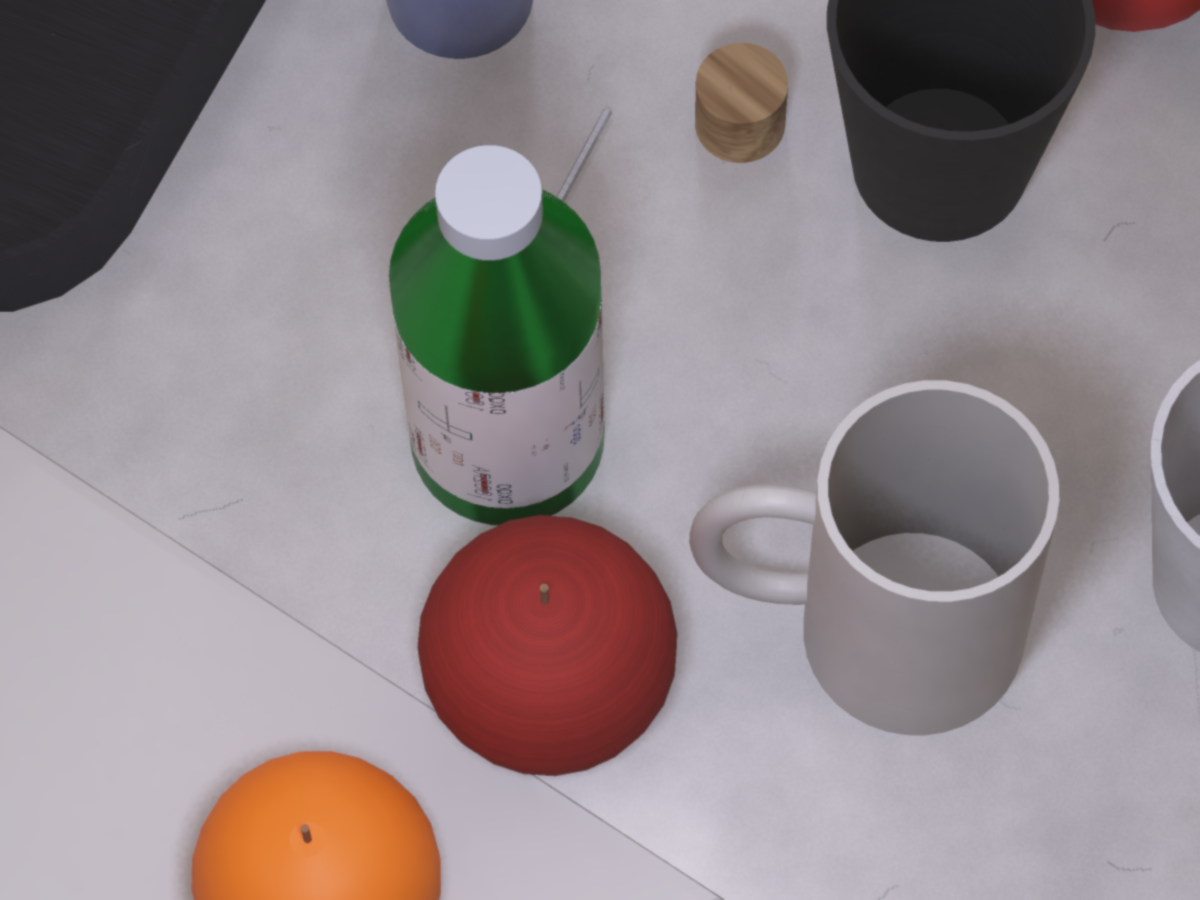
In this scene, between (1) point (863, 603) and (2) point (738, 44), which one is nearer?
(1) point (863, 603)

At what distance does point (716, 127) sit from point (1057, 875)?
27.1cm

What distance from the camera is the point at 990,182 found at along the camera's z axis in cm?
123.3

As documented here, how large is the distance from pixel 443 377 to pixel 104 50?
231 mm

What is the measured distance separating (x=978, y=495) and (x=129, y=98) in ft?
1.058

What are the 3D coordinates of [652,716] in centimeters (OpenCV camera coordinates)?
(1.6, 8.0, 117.6)

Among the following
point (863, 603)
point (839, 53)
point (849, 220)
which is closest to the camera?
point (863, 603)

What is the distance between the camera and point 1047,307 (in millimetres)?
1271

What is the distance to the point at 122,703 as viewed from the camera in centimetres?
122.0

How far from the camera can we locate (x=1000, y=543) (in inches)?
47.57

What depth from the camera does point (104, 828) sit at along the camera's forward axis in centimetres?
120.4

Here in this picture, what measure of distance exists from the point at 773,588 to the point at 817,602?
30 millimetres

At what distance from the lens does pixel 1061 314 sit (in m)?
1.270

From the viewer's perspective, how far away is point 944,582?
1228 millimetres

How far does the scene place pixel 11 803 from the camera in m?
1.207

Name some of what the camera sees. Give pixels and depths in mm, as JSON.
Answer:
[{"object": "mug", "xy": [916, 524], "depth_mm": 1228}, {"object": "cylinder", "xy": [741, 102], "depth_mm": 1272}]

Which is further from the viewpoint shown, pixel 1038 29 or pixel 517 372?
pixel 1038 29

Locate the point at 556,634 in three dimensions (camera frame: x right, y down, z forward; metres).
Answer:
(-0.013, 0.054, 1.149)
